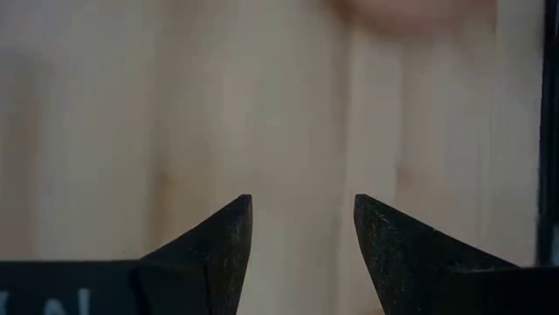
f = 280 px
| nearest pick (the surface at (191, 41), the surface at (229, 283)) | the surface at (229, 283) |
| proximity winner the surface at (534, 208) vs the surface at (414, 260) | the surface at (414, 260) |
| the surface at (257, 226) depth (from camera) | 7.8 inches |
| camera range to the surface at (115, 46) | 7.0 inches |
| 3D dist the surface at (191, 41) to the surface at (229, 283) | 6.6 inches |
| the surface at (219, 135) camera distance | 7.6 inches |
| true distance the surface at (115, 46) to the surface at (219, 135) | 3.3 inches |
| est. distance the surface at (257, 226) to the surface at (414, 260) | 5.6 inches |
